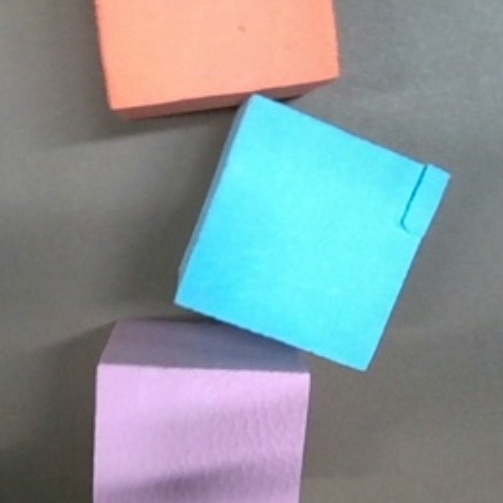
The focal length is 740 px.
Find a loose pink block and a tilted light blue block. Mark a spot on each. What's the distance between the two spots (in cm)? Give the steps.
Loose pink block: at (201, 465), depth ~ 21.2 cm
Tilted light blue block: at (311, 233), depth ~ 20.4 cm
Difference in the image plane ~ 7.3 cm
Depth difference = 21.2 - 20.4 = 0.8 cm
Straight-line distance = sqrt(difference in the image plane**2 + depth difference**2) = sqrt(7.3**2 + 0.8**2) = 7.3 cm
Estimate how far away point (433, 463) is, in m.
0.280
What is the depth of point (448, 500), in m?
0.282
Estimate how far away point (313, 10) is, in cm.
19.3
